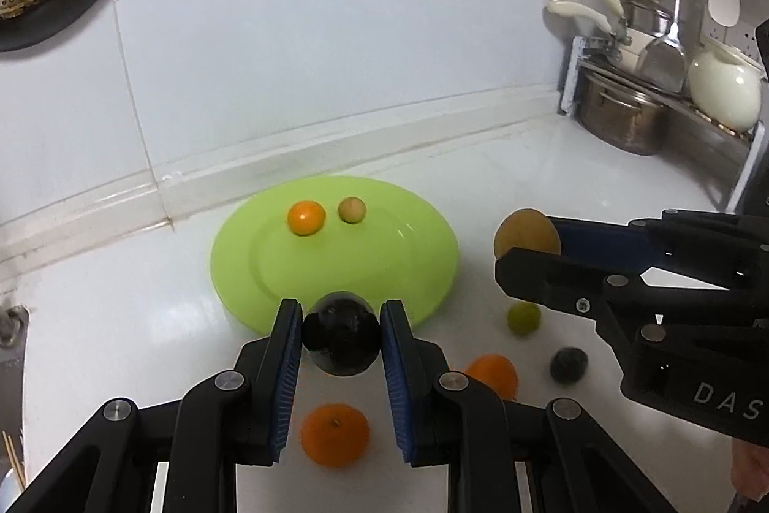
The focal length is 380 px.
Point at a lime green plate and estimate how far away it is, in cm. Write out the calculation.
Location: (401, 254)
Edge pixels: (210, 260), (457, 245)
Apparent size = √((457 - 210)² + (260 - 245)²) = 247 px
Actual size ≈ 22.0 cm
Distance from the camera = focal length × actual size / apparent size = 380 × 22.0 / 247 = 33.8 cm
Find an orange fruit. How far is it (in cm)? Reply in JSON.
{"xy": [333, 433], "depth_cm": 18.6}
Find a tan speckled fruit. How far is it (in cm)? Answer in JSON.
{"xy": [527, 228], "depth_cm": 13.0}
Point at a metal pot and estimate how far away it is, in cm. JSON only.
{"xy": [622, 115], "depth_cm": 50.6}
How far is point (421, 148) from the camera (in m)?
0.52
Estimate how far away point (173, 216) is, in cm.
39.6
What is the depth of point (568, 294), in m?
0.10
